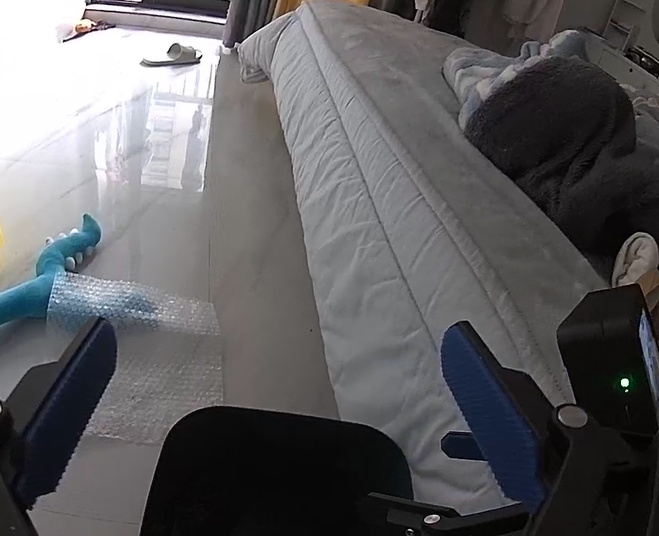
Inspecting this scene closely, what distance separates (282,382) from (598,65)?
2415 mm

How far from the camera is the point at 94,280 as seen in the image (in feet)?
2.191

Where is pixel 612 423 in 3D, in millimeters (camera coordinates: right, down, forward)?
(99, 57, 121)

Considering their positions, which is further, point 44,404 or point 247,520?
point 247,520

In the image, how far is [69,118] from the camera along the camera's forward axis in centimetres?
104.1

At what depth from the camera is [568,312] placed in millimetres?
332

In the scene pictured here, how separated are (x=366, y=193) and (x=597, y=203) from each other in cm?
27.6

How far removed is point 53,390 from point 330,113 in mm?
668

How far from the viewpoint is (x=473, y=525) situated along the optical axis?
0.505 ft

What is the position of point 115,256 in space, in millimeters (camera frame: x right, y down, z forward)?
(-418, -14, 782)

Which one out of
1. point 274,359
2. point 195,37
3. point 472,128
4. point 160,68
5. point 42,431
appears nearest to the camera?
point 42,431

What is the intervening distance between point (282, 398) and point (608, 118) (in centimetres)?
62.0

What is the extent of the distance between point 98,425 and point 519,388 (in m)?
0.633

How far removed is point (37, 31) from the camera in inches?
44.24

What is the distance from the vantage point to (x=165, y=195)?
948 millimetres

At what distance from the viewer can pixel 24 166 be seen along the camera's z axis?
0.851 m

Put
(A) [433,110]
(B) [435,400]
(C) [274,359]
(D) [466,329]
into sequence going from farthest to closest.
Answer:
(C) [274,359] > (A) [433,110] > (B) [435,400] > (D) [466,329]

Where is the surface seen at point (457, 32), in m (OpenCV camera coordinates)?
(0.628, -1.060, 1.745)

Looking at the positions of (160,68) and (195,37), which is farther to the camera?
(195,37)

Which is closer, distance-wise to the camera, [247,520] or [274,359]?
[247,520]

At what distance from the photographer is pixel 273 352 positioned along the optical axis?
0.754 m

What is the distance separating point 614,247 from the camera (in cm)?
42.3

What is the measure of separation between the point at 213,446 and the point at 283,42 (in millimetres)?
993
